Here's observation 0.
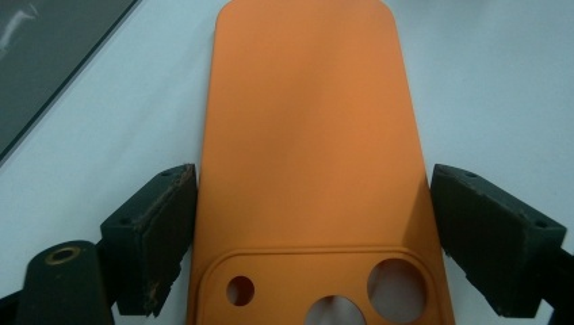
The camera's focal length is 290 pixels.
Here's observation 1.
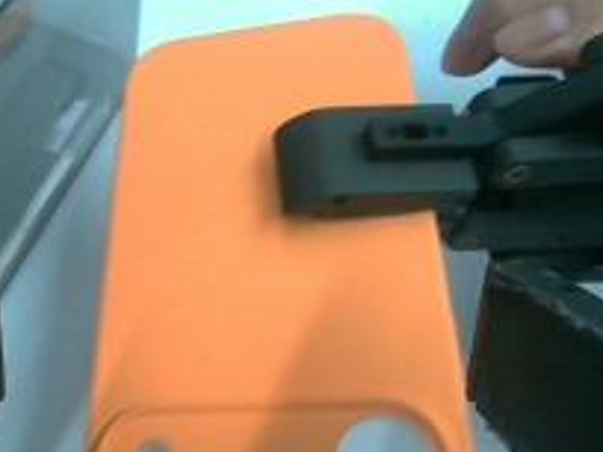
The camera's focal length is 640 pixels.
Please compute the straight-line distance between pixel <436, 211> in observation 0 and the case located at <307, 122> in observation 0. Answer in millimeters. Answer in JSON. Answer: {"result_mm": 46}
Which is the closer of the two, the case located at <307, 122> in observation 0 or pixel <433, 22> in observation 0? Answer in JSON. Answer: {"result": "case located at <307, 122> in observation 0"}
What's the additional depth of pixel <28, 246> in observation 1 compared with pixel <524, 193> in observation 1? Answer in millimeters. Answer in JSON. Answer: {"result_mm": 41}
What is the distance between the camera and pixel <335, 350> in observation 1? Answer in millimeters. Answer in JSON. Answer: {"result_mm": 131}
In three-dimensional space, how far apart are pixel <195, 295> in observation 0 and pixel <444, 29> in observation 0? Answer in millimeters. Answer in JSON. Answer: {"result_mm": 148}
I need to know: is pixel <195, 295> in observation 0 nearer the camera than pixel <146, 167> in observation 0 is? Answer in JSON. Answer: {"result": true}
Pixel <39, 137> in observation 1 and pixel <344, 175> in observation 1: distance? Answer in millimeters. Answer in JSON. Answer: {"result_mm": 145}
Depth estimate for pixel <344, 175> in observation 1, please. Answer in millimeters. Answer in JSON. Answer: {"result_mm": 132}
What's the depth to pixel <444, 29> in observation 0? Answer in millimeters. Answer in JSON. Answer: {"result_mm": 134}
